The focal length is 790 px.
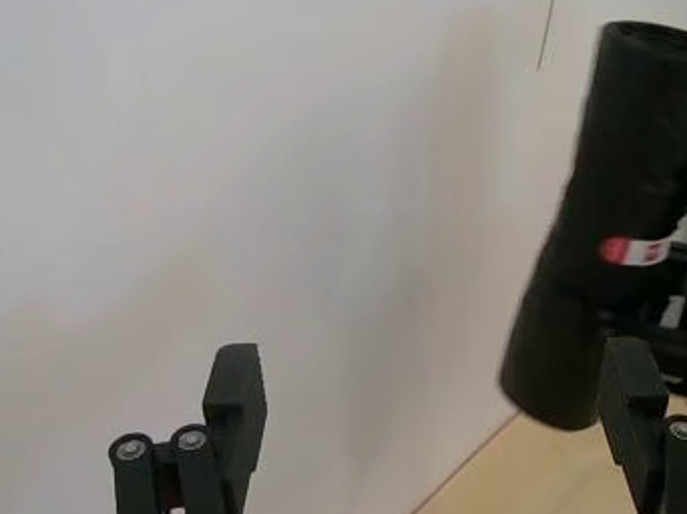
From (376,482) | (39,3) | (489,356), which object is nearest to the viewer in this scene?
(39,3)

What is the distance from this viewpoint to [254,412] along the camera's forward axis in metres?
0.166

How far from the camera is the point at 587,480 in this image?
592 millimetres

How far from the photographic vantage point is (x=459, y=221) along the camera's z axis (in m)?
0.408

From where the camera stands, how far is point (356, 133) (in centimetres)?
31.2

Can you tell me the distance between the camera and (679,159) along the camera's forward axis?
27.7 cm

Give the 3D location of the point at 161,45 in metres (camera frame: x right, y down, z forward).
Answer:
(-0.049, -0.058, 0.225)

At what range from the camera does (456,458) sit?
49.1 centimetres

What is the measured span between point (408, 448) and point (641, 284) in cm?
17.5

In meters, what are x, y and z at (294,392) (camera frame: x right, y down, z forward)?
(-0.019, 0.054, 0.314)

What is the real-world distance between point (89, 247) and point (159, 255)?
0.084 ft

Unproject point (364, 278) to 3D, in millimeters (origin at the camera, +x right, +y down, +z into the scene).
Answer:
(9, 9, 339)

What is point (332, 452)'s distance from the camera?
0.353m

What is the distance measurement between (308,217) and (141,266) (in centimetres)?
8.0

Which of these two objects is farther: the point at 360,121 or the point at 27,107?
the point at 360,121

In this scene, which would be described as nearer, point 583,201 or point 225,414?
point 225,414

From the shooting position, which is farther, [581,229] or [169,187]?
[581,229]

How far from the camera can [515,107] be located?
0.424m

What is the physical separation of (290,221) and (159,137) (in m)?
0.069

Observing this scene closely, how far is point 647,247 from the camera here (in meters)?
0.294

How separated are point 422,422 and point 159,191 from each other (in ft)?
0.809

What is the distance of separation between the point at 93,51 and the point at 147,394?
100 mm

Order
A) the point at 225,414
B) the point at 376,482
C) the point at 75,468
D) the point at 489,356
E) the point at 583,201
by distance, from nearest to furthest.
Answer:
the point at 225,414, the point at 75,468, the point at 583,201, the point at 376,482, the point at 489,356
